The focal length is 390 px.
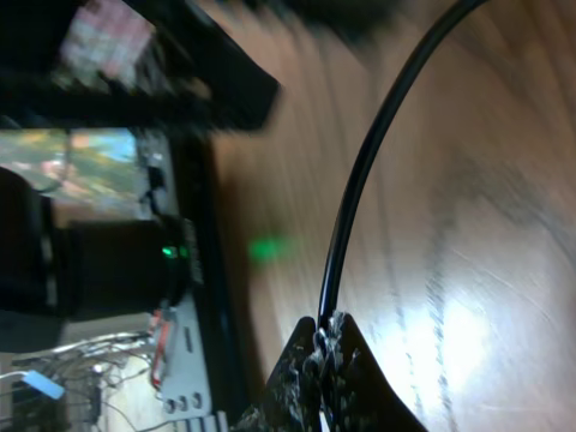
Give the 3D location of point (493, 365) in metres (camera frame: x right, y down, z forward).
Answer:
(0.073, 0.053, 0.132)

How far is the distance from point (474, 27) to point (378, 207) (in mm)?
80

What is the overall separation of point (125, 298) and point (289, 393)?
8.31 inches

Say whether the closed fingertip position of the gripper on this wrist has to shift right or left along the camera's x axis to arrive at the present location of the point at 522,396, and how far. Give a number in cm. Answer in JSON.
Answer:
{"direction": "right", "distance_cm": 7.2}

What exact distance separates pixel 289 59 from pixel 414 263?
139mm

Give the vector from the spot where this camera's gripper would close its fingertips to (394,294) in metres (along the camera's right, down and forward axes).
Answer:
(0.039, -0.001, 0.070)

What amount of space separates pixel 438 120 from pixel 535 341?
0.087 metres

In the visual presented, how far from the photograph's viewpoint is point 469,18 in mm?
143

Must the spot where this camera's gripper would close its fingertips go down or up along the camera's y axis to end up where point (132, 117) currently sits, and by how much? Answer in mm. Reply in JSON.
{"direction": "up", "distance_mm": 62}

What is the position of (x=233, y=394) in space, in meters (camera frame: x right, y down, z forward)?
(-0.033, 0.108, 0.240)

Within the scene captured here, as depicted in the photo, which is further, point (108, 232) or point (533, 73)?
point (108, 232)

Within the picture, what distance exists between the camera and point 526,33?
0.127 m

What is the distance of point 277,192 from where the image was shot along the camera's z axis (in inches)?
9.05

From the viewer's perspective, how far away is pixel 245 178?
0.256 meters

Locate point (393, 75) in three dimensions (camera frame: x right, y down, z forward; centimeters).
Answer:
(4.7, -6.3, 16.9)

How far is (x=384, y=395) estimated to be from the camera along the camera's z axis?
0.203 feet

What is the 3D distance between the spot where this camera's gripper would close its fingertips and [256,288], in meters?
0.150

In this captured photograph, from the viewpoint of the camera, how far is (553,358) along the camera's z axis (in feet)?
0.386

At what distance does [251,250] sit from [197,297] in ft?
0.151

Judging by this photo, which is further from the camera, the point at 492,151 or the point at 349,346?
the point at 492,151

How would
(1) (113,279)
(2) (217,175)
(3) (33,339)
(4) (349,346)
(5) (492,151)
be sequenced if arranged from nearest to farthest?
(4) (349,346) < (5) (492,151) < (3) (33,339) < (1) (113,279) < (2) (217,175)

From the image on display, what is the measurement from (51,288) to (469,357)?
0.216m

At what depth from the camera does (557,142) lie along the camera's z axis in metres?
0.119

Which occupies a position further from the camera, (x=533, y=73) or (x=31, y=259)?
(x=31, y=259)

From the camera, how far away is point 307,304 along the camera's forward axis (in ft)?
0.678

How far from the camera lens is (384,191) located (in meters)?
0.171

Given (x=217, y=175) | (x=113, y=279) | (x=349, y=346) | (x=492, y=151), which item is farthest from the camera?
(x=217, y=175)
